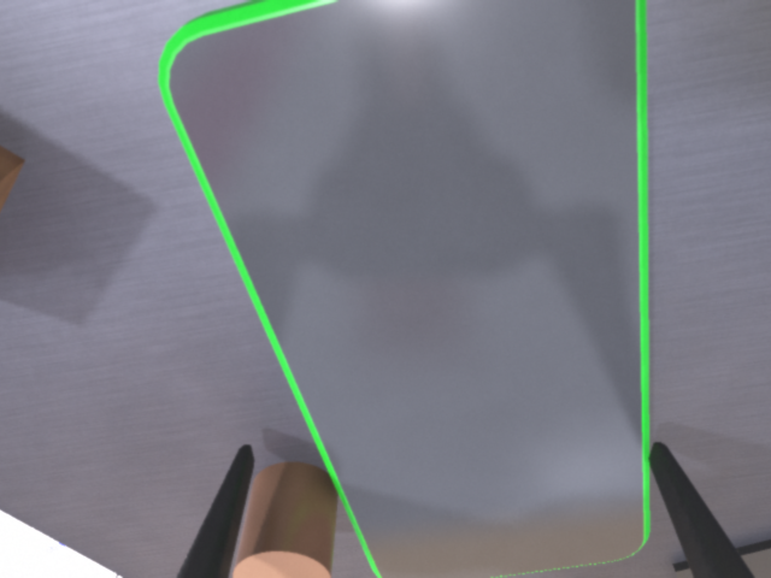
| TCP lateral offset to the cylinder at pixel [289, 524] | Left by 3.6 centimetres. |
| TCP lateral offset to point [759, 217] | Right by 5.5 centimetres. |
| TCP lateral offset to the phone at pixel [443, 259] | Left by 0.4 centimetres. |
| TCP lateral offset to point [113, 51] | Left by 5.8 centimetres. |
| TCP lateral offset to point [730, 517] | Right by 7.7 centimetres. |
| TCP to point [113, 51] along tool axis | 0.9 centimetres. |
